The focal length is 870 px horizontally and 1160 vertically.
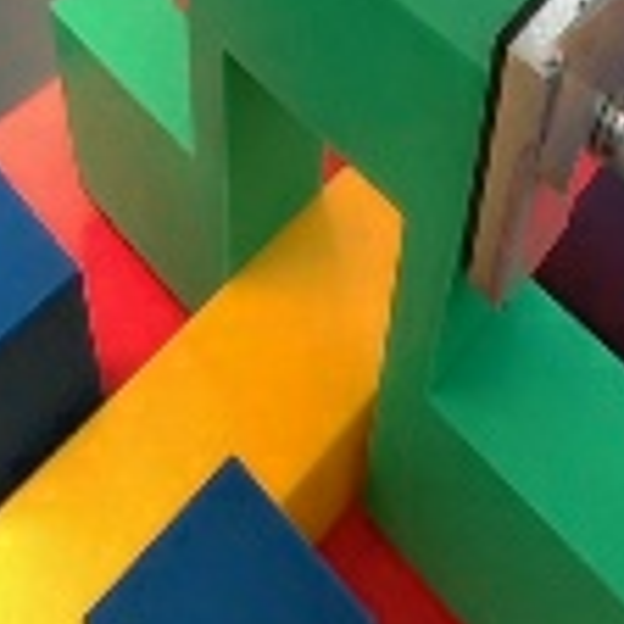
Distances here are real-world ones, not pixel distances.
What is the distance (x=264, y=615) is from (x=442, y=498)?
47 millimetres

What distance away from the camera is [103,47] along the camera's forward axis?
0.183 meters

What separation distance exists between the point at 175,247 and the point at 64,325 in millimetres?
45

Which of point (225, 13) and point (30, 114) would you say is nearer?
point (225, 13)

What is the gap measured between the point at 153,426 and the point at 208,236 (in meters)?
0.032

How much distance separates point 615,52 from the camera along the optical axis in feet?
0.323

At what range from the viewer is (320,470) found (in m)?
0.173

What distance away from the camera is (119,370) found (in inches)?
8.26

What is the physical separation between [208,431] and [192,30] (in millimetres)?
58

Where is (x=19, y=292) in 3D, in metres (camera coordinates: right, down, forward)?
(-0.051, -0.003, 0.150)

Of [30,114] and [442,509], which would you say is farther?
[30,114]

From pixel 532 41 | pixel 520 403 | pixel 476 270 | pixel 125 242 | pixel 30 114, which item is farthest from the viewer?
pixel 30 114

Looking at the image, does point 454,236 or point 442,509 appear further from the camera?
point 442,509

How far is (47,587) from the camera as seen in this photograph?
155 mm

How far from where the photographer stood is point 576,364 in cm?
15.2

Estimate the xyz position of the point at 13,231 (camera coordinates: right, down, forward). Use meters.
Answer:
(-0.054, -0.011, 0.157)

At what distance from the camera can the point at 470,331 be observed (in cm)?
15.2

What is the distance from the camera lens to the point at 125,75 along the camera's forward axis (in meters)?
0.179

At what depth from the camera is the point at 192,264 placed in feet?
0.639

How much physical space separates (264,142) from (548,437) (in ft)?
0.223

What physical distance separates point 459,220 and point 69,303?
0.073m

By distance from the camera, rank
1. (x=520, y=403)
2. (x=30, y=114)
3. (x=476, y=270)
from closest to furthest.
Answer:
(x=476, y=270) → (x=520, y=403) → (x=30, y=114)

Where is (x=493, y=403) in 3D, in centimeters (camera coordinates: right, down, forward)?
(3.1, 1.2, 14.8)
